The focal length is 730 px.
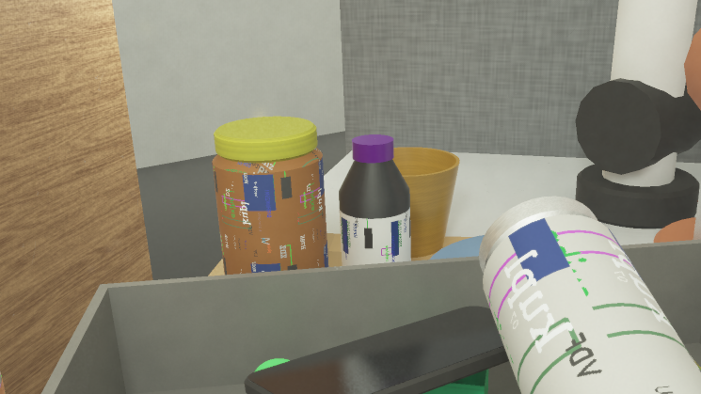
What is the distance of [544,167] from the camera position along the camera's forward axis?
2.845 feet

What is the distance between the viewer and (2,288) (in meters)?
0.87

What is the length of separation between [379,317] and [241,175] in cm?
12.1

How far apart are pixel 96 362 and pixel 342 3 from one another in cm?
64.2

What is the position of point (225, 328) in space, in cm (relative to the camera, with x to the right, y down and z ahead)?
(-7.5, 7.9, 44.0)

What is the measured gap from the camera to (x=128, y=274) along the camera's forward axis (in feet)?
3.66

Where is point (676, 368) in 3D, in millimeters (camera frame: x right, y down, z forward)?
(112, 59, 246)

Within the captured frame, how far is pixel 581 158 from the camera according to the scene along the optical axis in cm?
89.8

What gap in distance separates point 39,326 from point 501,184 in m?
0.60

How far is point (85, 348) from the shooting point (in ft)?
1.23

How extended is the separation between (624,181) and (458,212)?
0.16 meters

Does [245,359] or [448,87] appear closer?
[245,359]

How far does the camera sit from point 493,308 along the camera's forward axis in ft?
1.04

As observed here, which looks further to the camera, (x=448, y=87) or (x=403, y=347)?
(x=448, y=87)

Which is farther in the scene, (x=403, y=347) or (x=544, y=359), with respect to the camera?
(x=403, y=347)

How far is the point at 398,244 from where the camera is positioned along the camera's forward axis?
1.730 feet

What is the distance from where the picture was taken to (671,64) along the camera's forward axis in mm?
643
